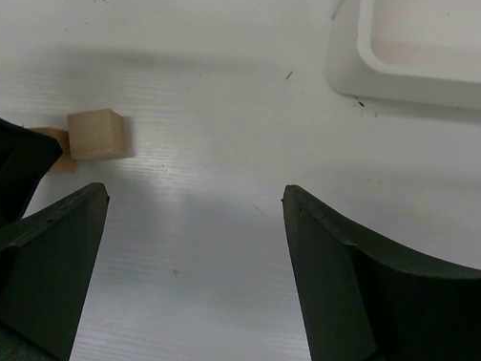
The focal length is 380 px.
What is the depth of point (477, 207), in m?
0.253
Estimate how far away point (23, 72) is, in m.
0.282
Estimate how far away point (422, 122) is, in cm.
26.1
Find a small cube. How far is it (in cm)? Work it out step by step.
Position in the image: (96, 131)
Endpoints: (70, 138), (124, 132)
Size in the image = sqrt((124 - 70)**2 + (138 - 132)**2) = 54 px
Real size ~ 3.5 cm
Distance from the camera = focal length * real size / size in the image = 380 * 3.5 / 54 = 24.6 cm
